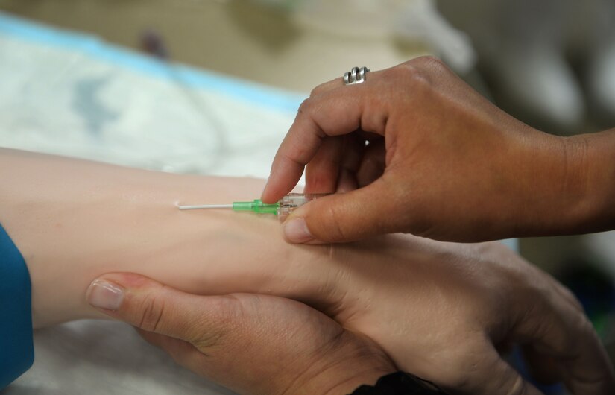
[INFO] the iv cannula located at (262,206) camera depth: 32.4 cm
